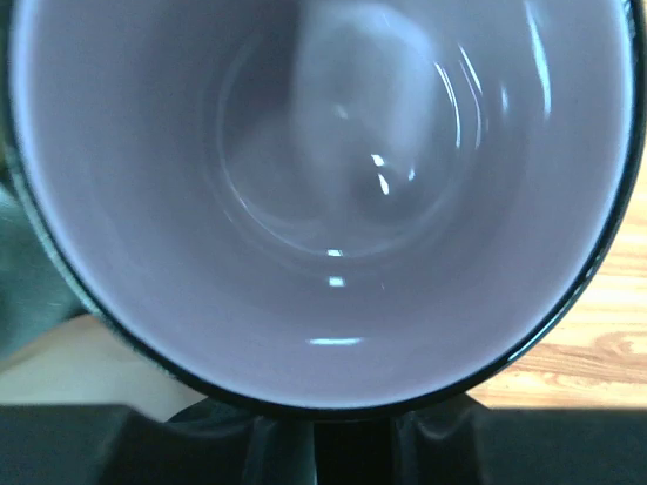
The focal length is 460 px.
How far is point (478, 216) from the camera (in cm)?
10.7
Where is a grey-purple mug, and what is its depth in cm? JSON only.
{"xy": [332, 204], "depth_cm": 13.6}
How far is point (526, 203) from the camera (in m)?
0.09
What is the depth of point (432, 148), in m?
0.13
